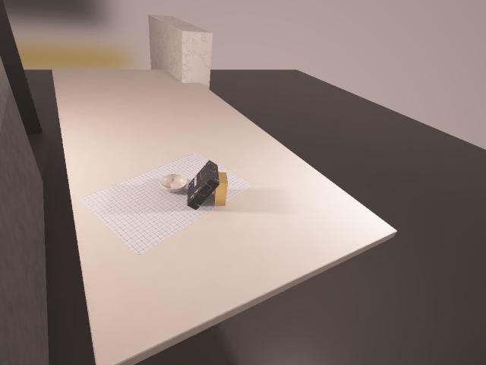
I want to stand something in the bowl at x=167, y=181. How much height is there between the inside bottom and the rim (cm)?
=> 2 centimeters
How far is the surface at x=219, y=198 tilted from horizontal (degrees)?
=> 90 deg
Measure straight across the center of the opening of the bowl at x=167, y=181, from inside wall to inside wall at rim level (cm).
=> 8 centimeters
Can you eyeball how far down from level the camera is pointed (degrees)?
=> 34 deg
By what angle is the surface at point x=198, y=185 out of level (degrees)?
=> 57 deg
